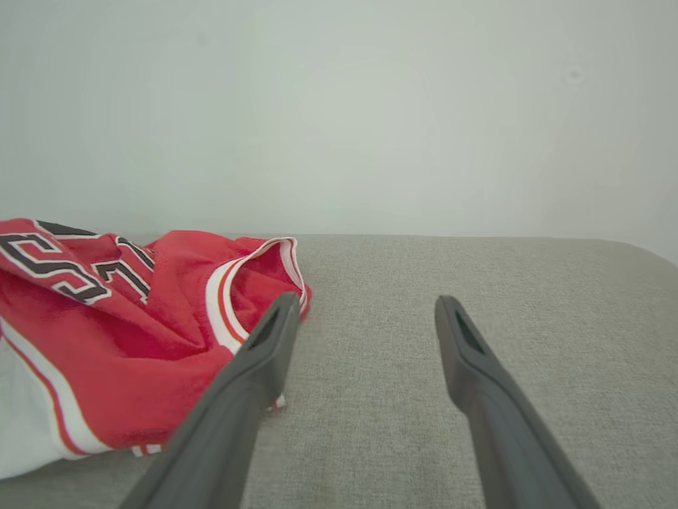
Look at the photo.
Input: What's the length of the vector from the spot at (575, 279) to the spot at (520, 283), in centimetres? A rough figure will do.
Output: Close to 6 centimetres.
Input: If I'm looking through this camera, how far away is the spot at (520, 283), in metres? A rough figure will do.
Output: Maybe 0.32 metres.
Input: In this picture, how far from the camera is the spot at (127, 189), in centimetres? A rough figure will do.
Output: Looks like 67 centimetres.
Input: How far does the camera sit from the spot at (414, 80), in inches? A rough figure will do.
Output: About 20 inches.
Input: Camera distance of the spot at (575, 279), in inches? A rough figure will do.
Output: Depth: 13 inches.
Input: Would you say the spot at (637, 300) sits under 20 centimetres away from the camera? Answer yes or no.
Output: no
